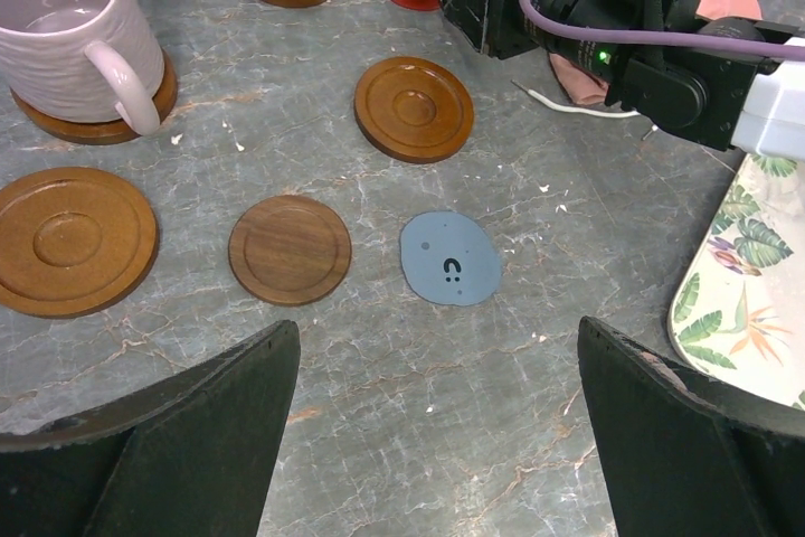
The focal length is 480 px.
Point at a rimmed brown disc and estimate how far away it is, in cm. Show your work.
Position in the image: (414, 107)
Edge pixels: (354, 109), (473, 109)
Size in the image = 473 - 354 = 119 px
True size ~ 10.9 cm
Depth = focal length * true size / size in the image = 480 * 10.9 / 119 = 44.0 cm
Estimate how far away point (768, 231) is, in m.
0.50
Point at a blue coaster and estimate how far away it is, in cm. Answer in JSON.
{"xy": [450, 257], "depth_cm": 40.1}
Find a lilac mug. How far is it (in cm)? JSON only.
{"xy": [67, 50], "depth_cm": 29.6}
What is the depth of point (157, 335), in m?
0.33
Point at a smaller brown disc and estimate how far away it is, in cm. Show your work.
Position in the image: (290, 248)
Edge pixels: (228, 250), (351, 250)
Size in the image = 351 - 228 = 123 px
True size ~ 8.9 cm
Depth = focal length * true size / size in the image = 480 * 8.9 / 123 = 34.7 cm
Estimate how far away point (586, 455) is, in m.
0.37
